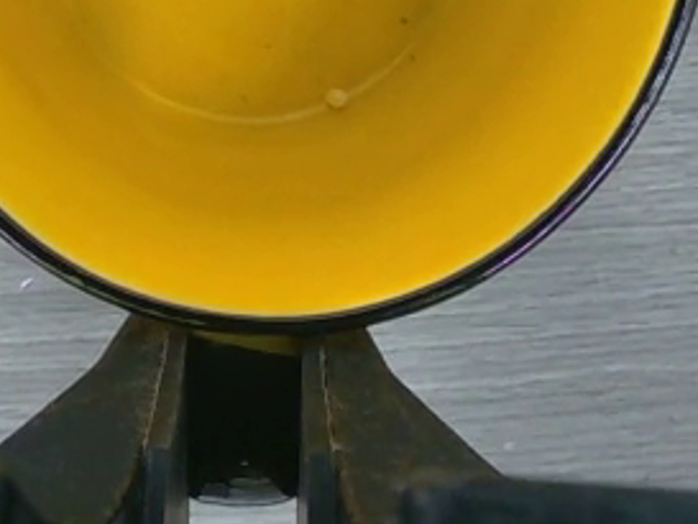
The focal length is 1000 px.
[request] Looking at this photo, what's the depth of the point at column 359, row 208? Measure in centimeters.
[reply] 12.3 cm
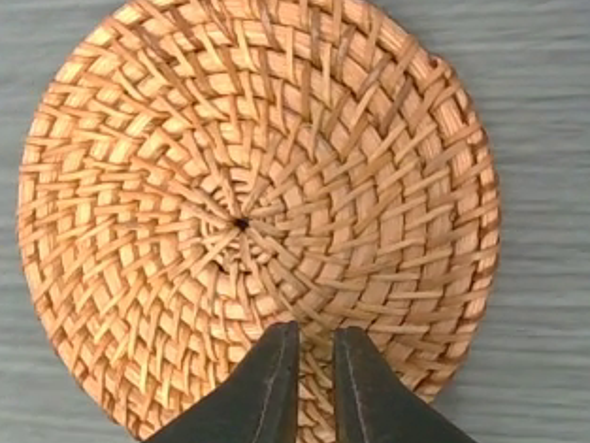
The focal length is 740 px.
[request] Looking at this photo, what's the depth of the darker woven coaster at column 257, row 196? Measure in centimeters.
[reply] 14.8 cm
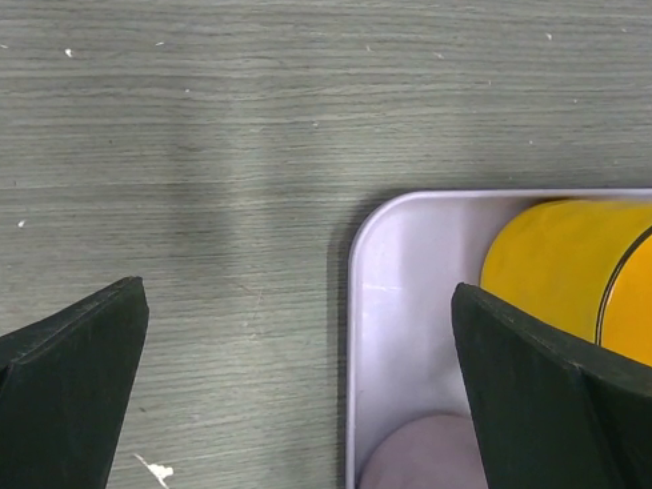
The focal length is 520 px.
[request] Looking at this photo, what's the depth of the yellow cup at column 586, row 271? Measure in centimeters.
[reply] 19.5 cm
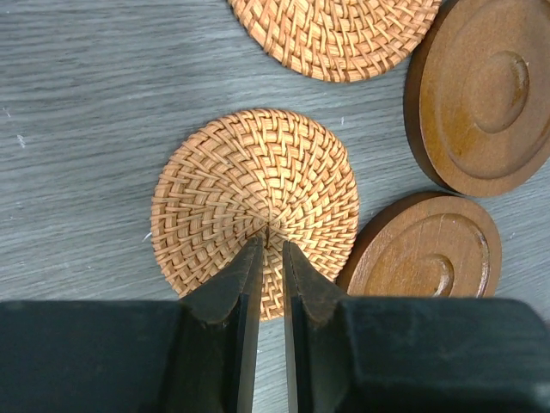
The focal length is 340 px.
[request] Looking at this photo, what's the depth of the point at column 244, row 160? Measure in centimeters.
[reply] 13.8 cm
